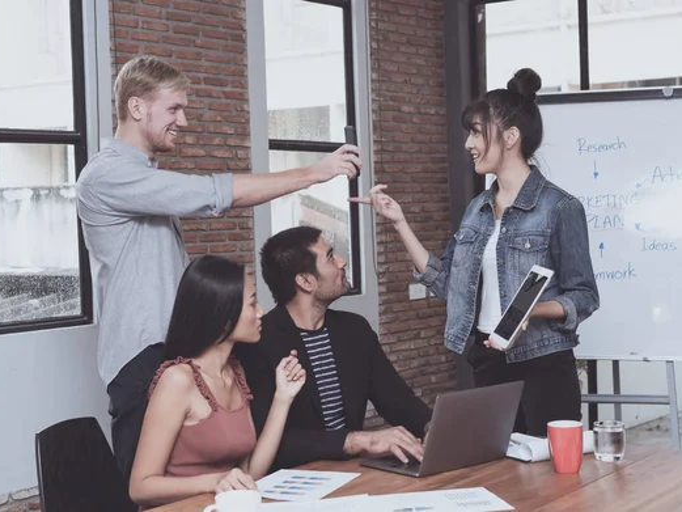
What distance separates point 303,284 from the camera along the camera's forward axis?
3129mm

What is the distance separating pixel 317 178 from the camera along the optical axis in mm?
2986

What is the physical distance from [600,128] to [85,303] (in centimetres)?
233

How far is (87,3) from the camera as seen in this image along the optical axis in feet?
14.7

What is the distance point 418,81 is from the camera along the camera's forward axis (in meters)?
6.29

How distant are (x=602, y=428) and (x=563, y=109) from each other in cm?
256

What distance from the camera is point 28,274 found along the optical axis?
436 cm

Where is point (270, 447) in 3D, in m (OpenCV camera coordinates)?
(-0.17, 0.46, 2.64)

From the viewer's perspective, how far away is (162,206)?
9.74 feet

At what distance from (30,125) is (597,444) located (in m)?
2.81

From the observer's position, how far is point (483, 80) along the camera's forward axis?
6.35 meters

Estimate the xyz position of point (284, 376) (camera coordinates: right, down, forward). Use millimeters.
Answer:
(-135, 289, 2623)

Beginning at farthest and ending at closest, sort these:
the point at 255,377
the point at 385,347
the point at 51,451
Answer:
the point at 385,347, the point at 255,377, the point at 51,451

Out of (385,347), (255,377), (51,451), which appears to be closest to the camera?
(51,451)

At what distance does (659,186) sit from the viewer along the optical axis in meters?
4.62

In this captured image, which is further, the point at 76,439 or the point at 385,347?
the point at 385,347

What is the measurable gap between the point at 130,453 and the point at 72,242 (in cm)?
173

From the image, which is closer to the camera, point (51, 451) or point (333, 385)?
point (51, 451)

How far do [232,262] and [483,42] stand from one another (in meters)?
4.00

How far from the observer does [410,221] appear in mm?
6182

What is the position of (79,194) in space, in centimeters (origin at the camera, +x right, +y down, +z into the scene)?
(-74, -17, 309)

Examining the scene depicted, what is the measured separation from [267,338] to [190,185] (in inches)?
18.7
